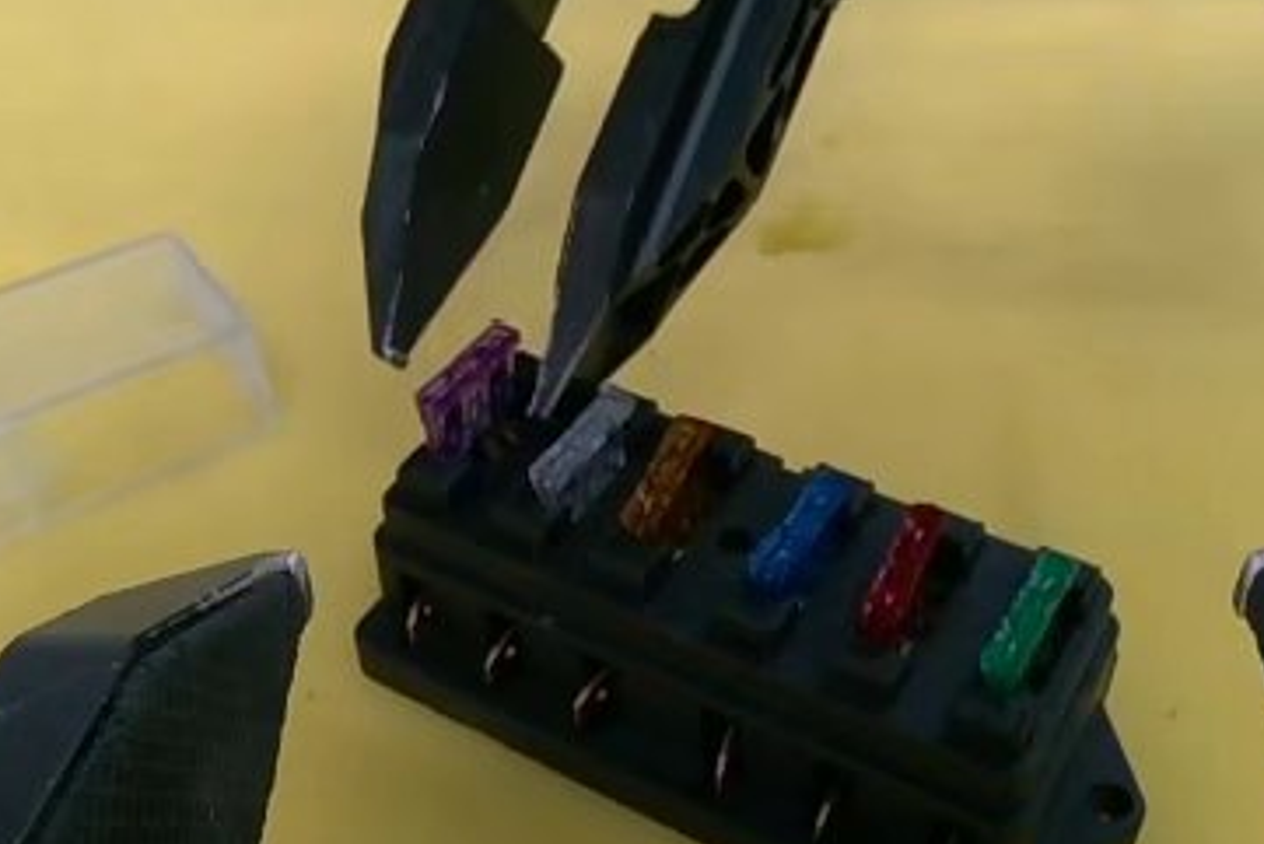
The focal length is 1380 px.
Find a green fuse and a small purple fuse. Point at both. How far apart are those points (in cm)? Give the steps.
Green fuse: at (1006, 663), depth: about 14.8 cm
Small purple fuse: at (460, 404), depth: about 17.9 cm
Offset in the image plane: about 6.9 cm
Depth offset = 17.9 - 14.8 = 3.1 cm
Straight-line distance = sqrt(offset in the image plane^2 + depth offset^2) = sqrt(6.9^2 + 3.1^2) = 7.6 cm
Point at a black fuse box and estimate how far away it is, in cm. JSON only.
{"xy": [912, 796], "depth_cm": 15.3}
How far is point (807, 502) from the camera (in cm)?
16.6
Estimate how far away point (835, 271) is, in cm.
25.7
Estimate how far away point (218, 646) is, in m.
0.085
